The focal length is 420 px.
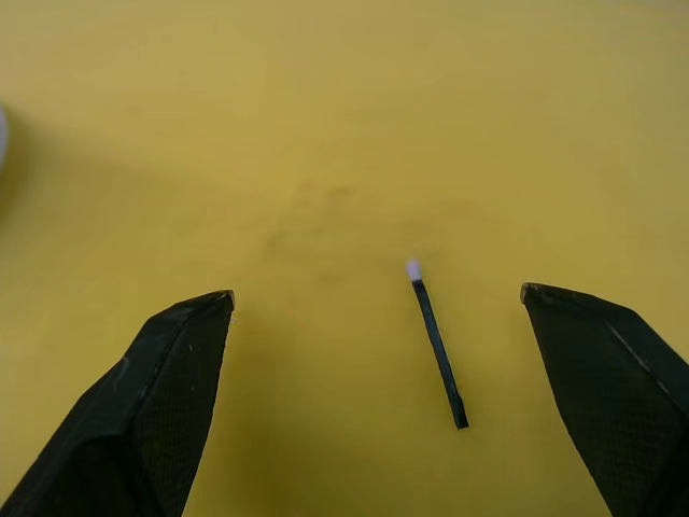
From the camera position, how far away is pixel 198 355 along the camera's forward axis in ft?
0.259

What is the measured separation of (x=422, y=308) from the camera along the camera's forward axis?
0.397ft

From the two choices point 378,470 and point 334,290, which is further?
point 334,290

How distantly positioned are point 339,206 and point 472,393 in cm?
7.4

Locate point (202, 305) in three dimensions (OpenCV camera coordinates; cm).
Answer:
(-2.9, 1.0, 8.6)

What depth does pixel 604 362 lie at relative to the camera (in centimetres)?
7.2

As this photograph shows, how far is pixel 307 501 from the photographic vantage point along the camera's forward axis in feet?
0.275

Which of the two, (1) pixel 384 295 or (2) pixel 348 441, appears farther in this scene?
(1) pixel 384 295

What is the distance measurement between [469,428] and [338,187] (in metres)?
0.089

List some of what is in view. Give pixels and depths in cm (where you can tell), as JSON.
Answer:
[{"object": "match", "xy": [438, 345], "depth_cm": 11.4}, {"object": "yellow mat", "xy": [345, 108]}]

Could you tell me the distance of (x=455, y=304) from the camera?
0.122m

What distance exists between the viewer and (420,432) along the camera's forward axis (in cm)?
10.0

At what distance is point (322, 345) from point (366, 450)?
1.14 inches

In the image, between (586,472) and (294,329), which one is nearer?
(586,472)

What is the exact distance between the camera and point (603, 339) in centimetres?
7.3

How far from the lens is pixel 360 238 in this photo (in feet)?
0.452

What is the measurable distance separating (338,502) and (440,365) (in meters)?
0.042

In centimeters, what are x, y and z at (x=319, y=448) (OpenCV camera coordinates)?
(-0.6, 4.3, 9.4)
